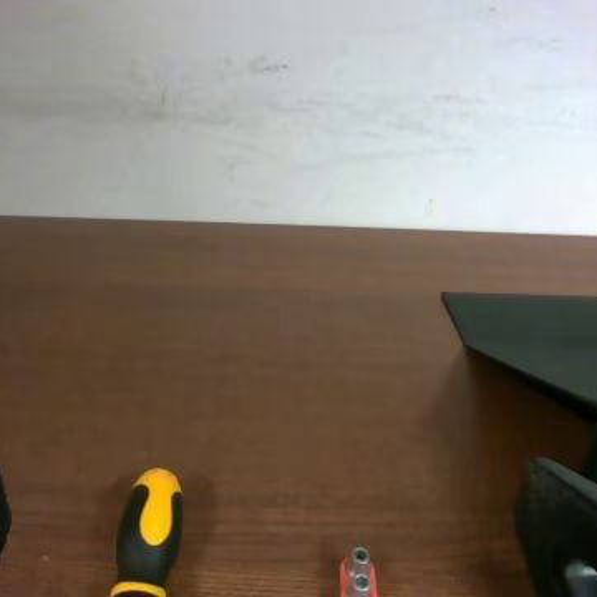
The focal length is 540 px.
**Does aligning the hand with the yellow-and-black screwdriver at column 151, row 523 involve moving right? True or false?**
false

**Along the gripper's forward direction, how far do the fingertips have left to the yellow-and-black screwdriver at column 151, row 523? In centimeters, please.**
Roughly 11cm.

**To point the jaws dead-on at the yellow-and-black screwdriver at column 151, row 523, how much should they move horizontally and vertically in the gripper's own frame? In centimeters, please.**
Left by 5cm, then down by 13cm.

